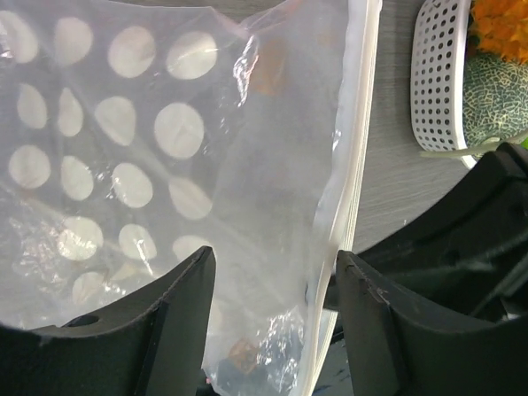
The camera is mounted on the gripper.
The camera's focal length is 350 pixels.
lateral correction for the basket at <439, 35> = right
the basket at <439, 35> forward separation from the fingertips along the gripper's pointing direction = 29.9 cm
